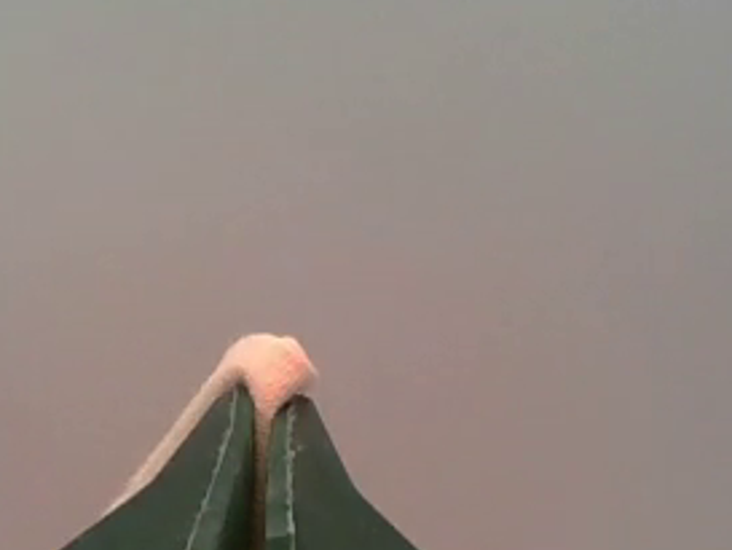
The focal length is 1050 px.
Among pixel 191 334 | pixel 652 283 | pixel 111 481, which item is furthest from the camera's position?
pixel 111 481

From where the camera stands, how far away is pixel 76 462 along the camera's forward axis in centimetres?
72.9

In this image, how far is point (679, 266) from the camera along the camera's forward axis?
54.2 cm

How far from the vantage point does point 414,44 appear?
558 millimetres

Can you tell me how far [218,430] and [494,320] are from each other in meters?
0.47

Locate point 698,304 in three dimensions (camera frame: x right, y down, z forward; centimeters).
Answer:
(16.9, 1.5, 54.4)

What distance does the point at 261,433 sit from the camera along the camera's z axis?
0.13 m

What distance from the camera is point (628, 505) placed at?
0.59m

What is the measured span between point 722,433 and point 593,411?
0.07m

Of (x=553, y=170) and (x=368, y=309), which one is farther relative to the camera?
(x=368, y=309)

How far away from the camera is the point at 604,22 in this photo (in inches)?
20.48

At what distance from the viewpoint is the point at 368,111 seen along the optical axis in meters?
0.58

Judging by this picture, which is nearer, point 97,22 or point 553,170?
point 553,170

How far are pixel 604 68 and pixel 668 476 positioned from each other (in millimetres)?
222

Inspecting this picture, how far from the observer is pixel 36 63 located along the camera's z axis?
64.8 cm

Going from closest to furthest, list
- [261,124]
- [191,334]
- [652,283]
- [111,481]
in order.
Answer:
[652,283] < [261,124] < [191,334] < [111,481]

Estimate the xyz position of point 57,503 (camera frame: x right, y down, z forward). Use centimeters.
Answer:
(-22.4, 16.5, 74.6)

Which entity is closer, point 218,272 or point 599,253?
point 599,253

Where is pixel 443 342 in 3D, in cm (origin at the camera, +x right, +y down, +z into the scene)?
(4.4, 3.8, 60.2)

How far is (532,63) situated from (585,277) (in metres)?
0.12

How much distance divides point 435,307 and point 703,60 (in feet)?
0.63

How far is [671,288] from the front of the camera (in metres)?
0.55

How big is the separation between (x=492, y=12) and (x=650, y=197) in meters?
0.12
